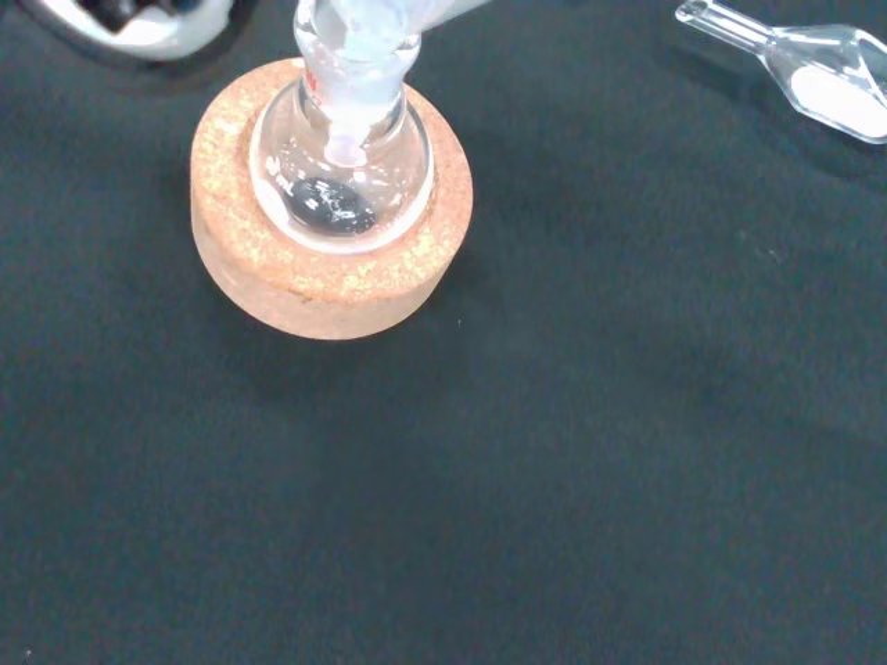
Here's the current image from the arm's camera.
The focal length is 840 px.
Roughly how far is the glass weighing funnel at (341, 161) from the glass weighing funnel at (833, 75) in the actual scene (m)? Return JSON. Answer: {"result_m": 0.225}
